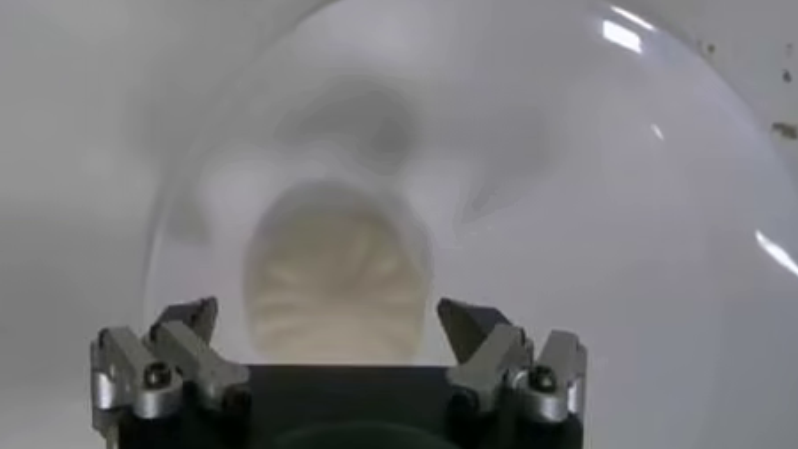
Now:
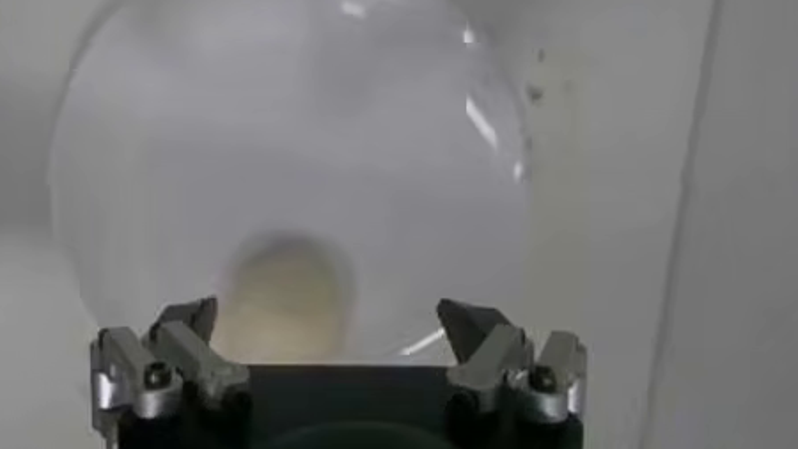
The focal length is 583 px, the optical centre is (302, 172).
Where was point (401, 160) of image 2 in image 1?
[614, 248]
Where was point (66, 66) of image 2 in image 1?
[151, 188]
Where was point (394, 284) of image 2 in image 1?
[635, 429]
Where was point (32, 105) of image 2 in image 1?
[114, 245]
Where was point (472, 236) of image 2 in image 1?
[740, 345]
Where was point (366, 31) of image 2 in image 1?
[537, 78]
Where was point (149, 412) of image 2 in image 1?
on the gripper
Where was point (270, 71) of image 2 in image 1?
[415, 154]
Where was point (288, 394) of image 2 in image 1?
on the gripper
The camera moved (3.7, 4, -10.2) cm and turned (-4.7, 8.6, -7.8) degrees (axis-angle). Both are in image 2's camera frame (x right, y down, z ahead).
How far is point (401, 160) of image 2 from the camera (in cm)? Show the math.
In image 1: (614, 248)
Lens distortion: small
Corrected for the turn = (614, 248) rotated by (4.7, -8.6, 7.8) degrees = (498, 229)
Parallax in x = 498 − 401 = 97 px
Pixels from centre = 498 − 302 = 196 px
Depth = (focal length × move right − pixels from centre × move ahead) / parallax = (583 × 3.7 − 196 × (-10.2)) / 97 = (2157.1 − (-1999.2)) / 97 = 4156.3 / 97 = 42.8 cm
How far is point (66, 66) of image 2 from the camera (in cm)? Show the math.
In image 1: (151, 188)
Lens distortion: small
Corrected for the turn = (151, 188) rotated by (4.7, -8.6, 7.8) degrees = (55, 112)
Parallax in y = 112 − 66 = 46 px
Pixels from centre = 112 − 172 = -60 px
Depth = (focal length × move down − pixels from centre × move ahead) / parallax = (583 × 4 − (-60) × (-10.2)) / 46 = (2332 − 612) / 46 = 1720 / 46 = 37.4 cm
